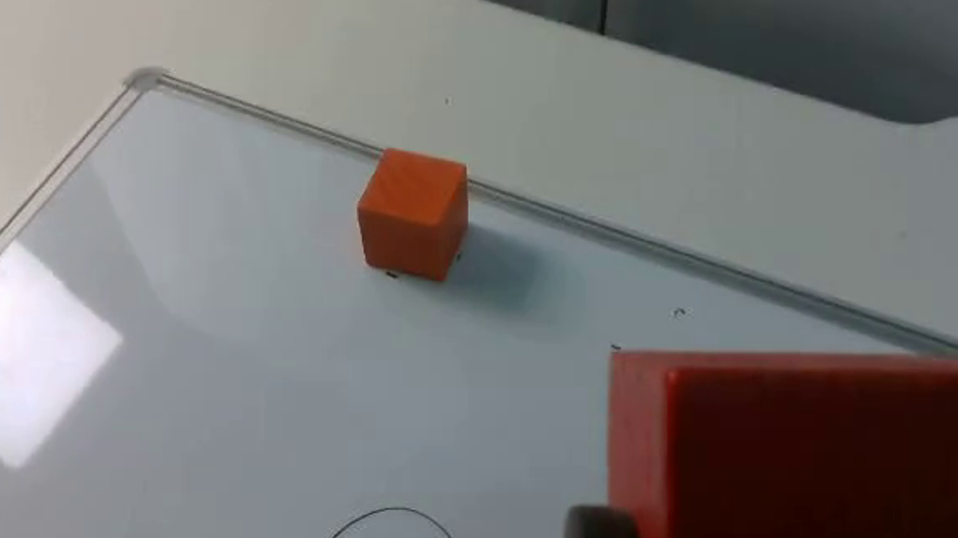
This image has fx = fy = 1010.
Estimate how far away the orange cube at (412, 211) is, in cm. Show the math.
Real span ≈ 6.7 cm
Opposite edges: (400, 270), (425, 157)
Apparent span = √((425 − 400)² + (270 − 157)²) = 116 px
Distance from the camera = focal length × real span ÷ apparent span = 1010 × 6.7 ÷ 116 = 58.3 cm
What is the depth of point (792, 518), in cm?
9.4
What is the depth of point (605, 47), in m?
0.71
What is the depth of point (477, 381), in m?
0.55
